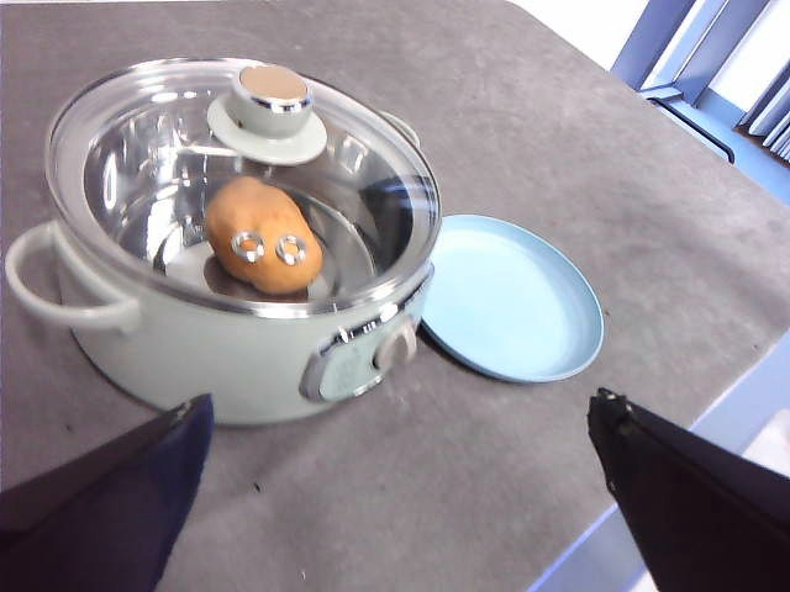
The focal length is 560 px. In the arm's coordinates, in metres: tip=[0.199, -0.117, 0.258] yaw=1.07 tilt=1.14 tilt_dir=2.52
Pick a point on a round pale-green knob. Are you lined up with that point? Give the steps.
Round pale-green knob: at (273, 99)
Spot straight below the gripper: below the picture
Gap right in the picture ≈ -0.061 m
Gap up in the picture ≈ 0.226 m
Picture right, in the arm's axes = (cos(yaw), sin(yaw)) = (cos(1.07), sin(1.07)) = (0.480, 0.877)
Picture up, in the arm's axes = (-sin(yaw), cos(yaw)) = (-0.877, 0.480)
Move = gap right × picture right + gap up × picture up = -0.061 × (0.480, 0.877) + 0.226 × (-0.877, 0.480) = (-0.227, 0.055) m
Target = tip + move = (0.199, -0.117) + (-0.227, 0.055) = (-0.028, -0.062) m
Length of the move = √((-0.227)² + 0.055²) = 0.234 m
Lined up (within 0.02 m)? 0.234 ≥ 0.02, so no
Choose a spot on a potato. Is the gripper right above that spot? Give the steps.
Potato: at (262, 234)
Spot straight below the gripper: below the picture
Gap right in the picture ≈ -0.058 m
Gap up in the picture ≈ 0.213 m
Picture right, in the arm's axes = (cos(yaw), sin(yaw)) = (cos(1.07), sin(1.07)) = (0.480, 0.877)
Picture up, in the arm's axes = (-sin(yaw), cos(yaw)) = (-0.877, 0.480)
Move = gap right × picture right + gap up × picture up = -0.058 × (0.480, 0.877) + 0.213 × (-0.877, 0.480) = (-0.215, 0.051) m
Target = tip + move = (0.199, -0.117) + (-0.215, 0.051) = (-0.016, -0.066) m
Length of the move = √((-0.215)² + 0.051²) = 0.221 m
Lined up (within 0.02 m)? 0.221 ≥ 0.02, so no
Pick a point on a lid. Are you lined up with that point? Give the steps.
Lid: at (247, 185)
Spot straight below the gripper: below the picture
Gap right in the picture ≈ -0.077 m
Gap up in the picture ≈ 0.259 m
Picture right, in the arm's axes = (cos(yaw), sin(yaw)) = (cos(1.07), sin(1.07)) = (0.480, 0.877)
Picture up, in the arm's axes = (-sin(yaw), cos(yaw)) = (-0.877, 0.480)
Move = gap right × picture right + gap up × picture up = -0.077 × (0.480, 0.877) + 0.259 × (-0.877, 0.480) = (-0.264, 0.057) m
Target = tip + move = (0.199, -0.117) + (-0.264, 0.057) = (-0.065, -0.060) m
Length of the move = √((-0.264)² + 0.057²) = 0.270 m
Lined up (within 0.02 m)? 0.270 ≥ 0.02, so no
